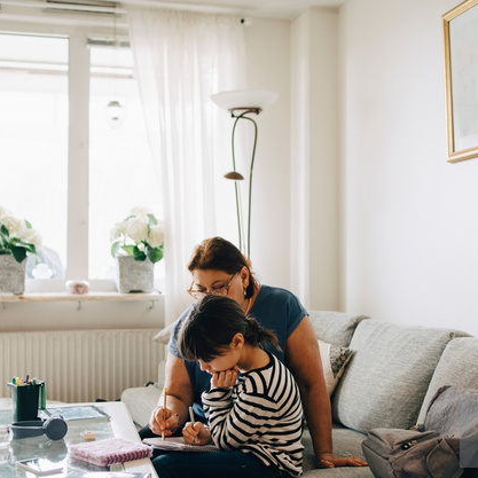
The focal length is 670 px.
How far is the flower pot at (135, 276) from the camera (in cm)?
372.5
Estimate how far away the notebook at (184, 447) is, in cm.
189.3
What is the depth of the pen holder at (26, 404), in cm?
221.1
